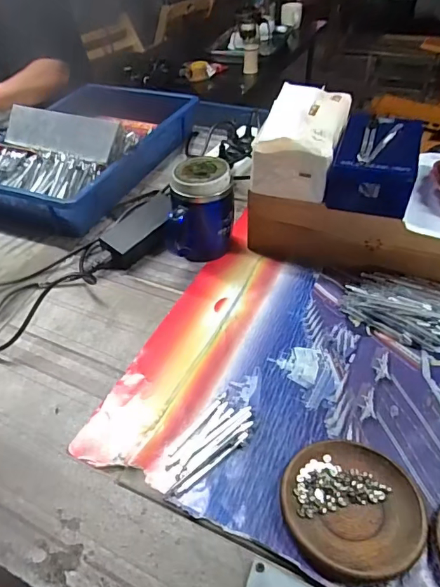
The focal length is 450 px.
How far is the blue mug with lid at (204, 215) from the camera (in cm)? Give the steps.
Edge pixels: (204, 156), (197, 262)
Physical span: about 14.9 cm
Span in the image = sqrt((204 - 197)^2 + (262 - 156)^2) = 106 px
Distance = focal length * physical span / span in the image = 450 * 14.9 / 106 = 63.3 cm
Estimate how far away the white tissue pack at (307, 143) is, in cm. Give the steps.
Edge pixels: (315, 86), (279, 197)
Physical span: about 15.5 cm
Span in the image = sqrt((315 - 279)^2 + (197 - 86)^2) = 117 px
Distance = focal length * physical span / span in the image = 450 * 15.5 / 117 = 59.6 cm
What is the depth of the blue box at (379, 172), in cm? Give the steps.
Edge pixels: (380, 117), (366, 214)
Physical span: about 12.2 cm
Span in the image = sqrt((380 - 366)^2 + (214 - 117)^2) = 98 px
Distance = focal length * physical span / span in the image = 450 * 12.2 / 98 = 56.0 cm
